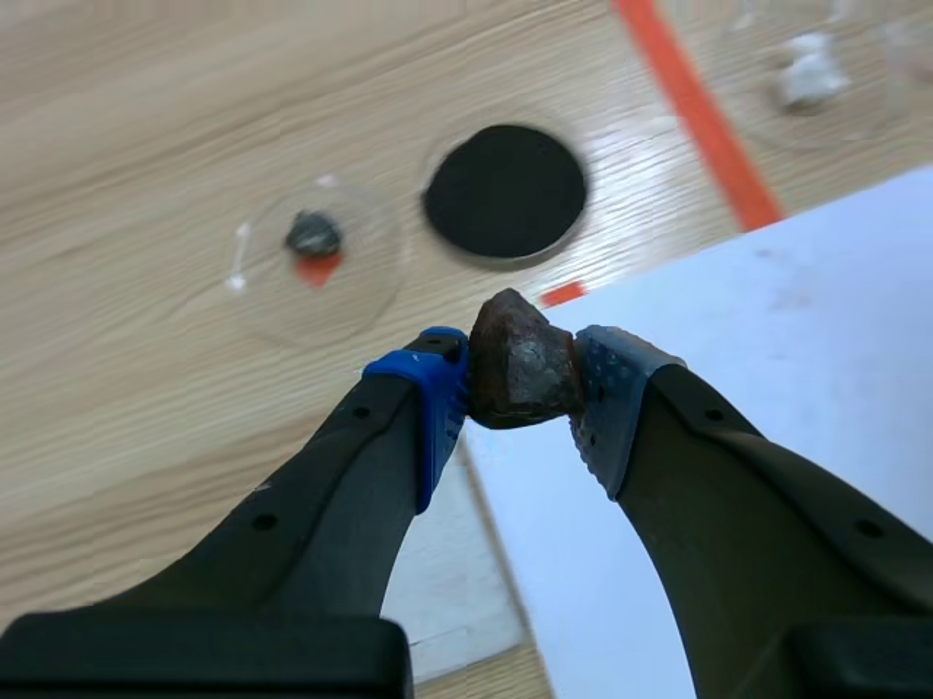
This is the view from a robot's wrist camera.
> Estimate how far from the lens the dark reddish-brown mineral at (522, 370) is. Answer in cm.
12.7cm
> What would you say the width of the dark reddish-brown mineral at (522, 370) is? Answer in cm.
2.5cm
